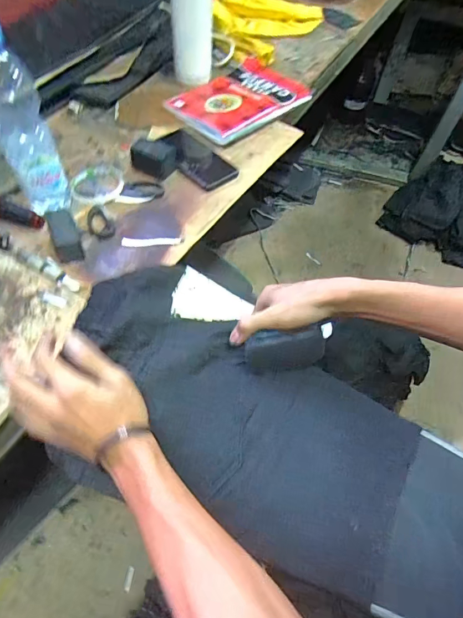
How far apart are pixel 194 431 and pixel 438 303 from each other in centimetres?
28.6

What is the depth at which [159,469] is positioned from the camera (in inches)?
13.06

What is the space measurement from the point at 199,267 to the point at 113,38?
0.711 m

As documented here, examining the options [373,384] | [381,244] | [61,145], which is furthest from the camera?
[381,244]

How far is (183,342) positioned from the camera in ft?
1.539

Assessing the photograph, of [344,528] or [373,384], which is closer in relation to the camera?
[344,528]

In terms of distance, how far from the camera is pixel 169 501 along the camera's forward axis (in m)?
0.298

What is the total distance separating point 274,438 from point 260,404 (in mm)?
42

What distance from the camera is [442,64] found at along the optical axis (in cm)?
202.6

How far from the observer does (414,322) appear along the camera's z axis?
0.394 meters

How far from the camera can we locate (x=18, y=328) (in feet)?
1.622

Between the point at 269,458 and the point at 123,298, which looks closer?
the point at 269,458

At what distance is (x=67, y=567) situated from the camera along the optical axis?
3.242ft

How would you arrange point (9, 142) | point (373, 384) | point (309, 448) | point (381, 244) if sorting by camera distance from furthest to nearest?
point (381, 244), point (373, 384), point (9, 142), point (309, 448)

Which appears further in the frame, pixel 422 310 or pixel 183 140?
pixel 183 140

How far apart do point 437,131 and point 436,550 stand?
1769mm

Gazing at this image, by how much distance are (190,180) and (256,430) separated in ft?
1.446

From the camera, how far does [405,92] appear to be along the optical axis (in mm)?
2101

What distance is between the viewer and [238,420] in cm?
43.3

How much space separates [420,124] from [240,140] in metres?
1.863

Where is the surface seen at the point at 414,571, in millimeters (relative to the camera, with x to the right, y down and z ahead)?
(182, 264, 352)

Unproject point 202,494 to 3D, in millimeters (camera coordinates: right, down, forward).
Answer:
(-30, 196, 383)

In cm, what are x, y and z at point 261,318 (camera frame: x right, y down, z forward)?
(3.3, 1.5, 43.2)
